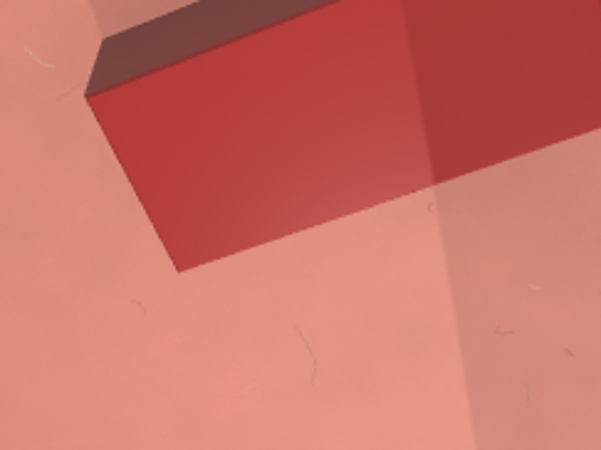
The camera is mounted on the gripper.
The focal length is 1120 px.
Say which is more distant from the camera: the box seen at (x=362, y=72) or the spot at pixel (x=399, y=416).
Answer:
The spot at pixel (x=399, y=416)
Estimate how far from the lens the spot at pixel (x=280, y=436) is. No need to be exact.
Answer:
Approx. 36 cm
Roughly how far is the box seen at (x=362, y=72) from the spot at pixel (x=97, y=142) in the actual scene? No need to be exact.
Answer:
Approx. 9 cm
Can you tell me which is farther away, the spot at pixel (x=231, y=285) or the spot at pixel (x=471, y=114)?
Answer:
The spot at pixel (x=231, y=285)
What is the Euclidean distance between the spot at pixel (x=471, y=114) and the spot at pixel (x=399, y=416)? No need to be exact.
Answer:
Approx. 13 cm
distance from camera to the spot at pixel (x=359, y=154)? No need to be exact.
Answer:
Approx. 27 cm
